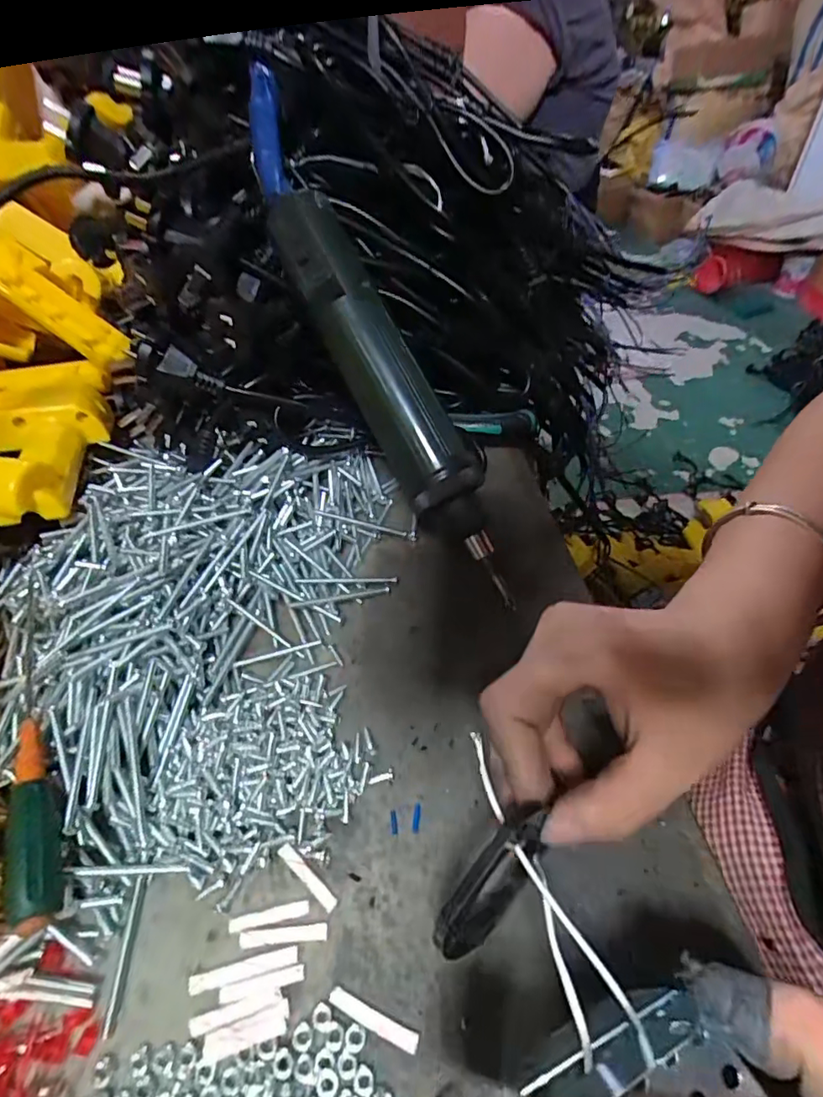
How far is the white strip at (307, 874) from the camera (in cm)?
21.5
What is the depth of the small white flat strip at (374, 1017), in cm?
18.6
